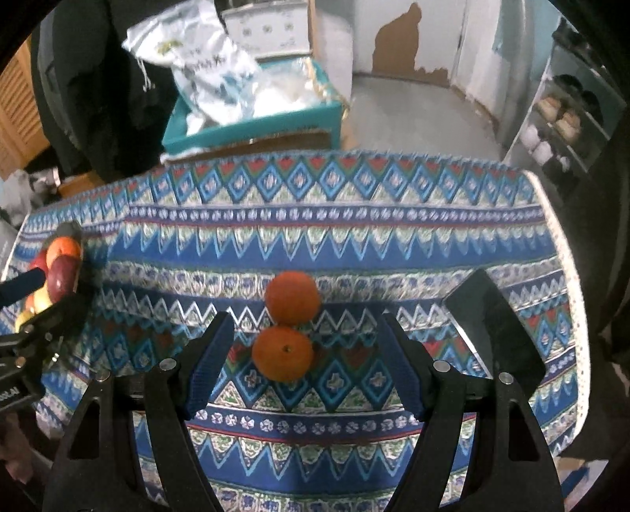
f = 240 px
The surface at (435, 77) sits 113 centimetres from the camera.
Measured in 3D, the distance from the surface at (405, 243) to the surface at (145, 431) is 33 centimetres.
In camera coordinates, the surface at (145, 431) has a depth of 15 centimetres.
